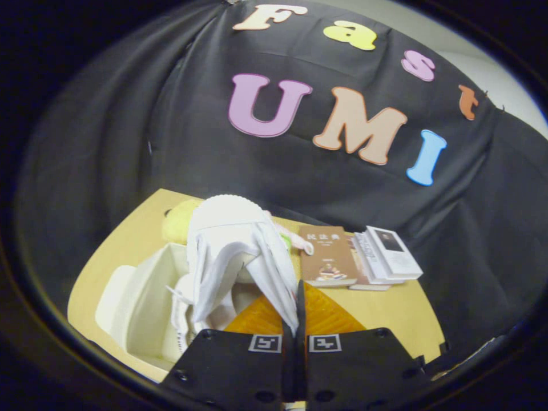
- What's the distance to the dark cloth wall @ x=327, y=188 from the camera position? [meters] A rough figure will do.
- 0.81m
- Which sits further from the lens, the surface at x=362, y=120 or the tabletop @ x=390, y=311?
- The surface at x=362, y=120
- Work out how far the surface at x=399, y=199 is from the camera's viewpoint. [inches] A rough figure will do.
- 31in
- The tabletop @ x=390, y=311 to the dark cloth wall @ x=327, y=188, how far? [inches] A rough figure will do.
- 25in
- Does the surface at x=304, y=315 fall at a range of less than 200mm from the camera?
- Yes
